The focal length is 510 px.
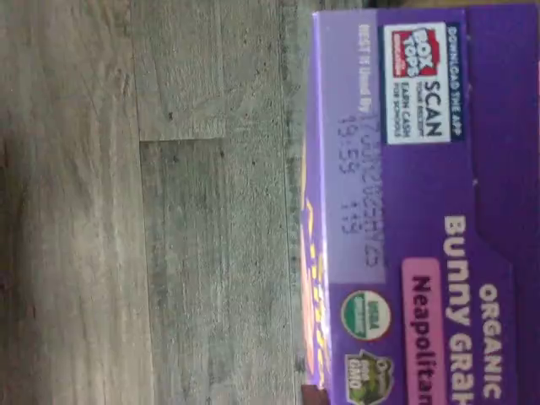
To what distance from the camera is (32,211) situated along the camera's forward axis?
499 mm

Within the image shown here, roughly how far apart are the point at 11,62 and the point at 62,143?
9.1 cm

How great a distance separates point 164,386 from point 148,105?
0.918 feet

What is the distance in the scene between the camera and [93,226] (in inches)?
19.79

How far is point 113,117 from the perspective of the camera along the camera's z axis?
1.639ft

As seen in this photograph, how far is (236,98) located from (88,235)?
0.654 feet

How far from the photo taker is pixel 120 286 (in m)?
0.506

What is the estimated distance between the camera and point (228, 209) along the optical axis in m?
0.509

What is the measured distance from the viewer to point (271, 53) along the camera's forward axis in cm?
50.5

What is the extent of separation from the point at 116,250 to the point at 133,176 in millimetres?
75

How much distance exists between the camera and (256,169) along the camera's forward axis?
1.670 feet

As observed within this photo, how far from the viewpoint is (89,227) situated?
1.649ft

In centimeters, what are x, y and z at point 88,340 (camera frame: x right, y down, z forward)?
(-18.7, 12.7, 50.6)

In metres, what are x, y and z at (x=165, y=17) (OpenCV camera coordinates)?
(-0.108, -0.189, 0.498)

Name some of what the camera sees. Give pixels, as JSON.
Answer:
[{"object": "purple box", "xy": [422, 211]}]
